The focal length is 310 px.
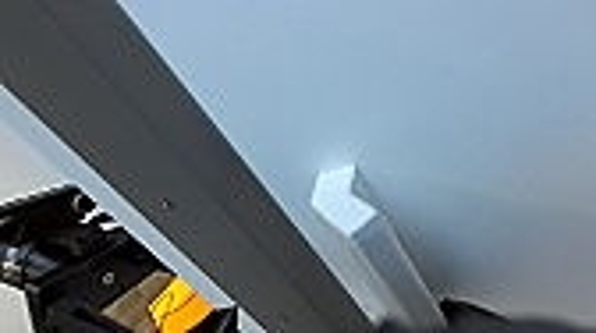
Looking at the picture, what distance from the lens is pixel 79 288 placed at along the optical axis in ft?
0.73

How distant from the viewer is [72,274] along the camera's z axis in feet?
0.72

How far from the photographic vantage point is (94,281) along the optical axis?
231 mm

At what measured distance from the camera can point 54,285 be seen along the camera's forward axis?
0.691 ft

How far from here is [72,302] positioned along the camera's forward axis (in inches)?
8.34

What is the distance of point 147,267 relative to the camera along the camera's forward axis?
0.27 m
